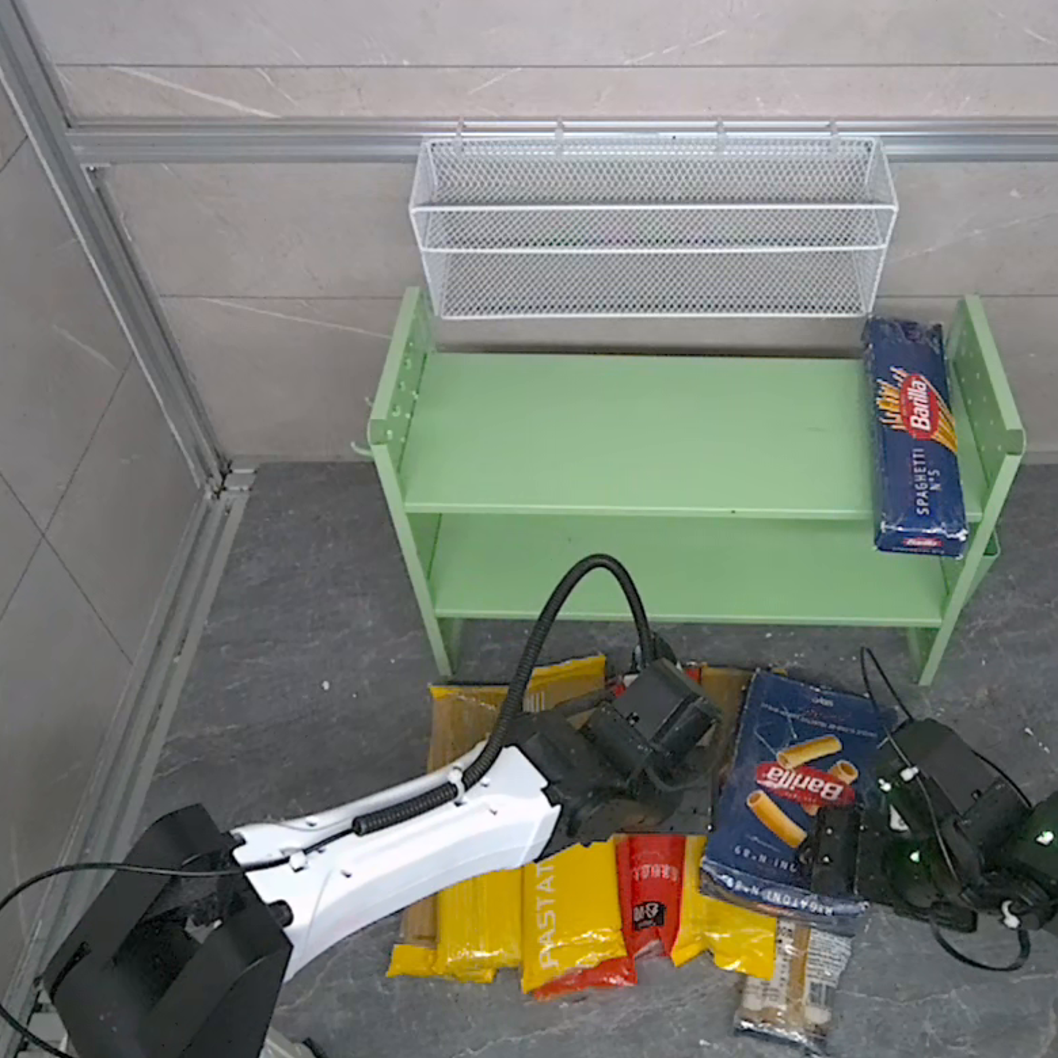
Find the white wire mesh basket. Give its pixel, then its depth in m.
(490, 244), 0.952 m
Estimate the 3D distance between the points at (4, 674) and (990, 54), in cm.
102.9
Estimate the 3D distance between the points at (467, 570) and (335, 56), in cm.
48.3
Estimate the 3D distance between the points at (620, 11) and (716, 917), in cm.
78.3
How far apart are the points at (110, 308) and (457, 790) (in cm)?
79.0
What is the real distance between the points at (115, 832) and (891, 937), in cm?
73.3
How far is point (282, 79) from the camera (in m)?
0.901
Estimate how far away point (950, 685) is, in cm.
102.6
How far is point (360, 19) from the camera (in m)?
0.861
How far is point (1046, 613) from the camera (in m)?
1.089
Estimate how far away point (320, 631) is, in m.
1.072
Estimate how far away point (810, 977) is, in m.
0.819
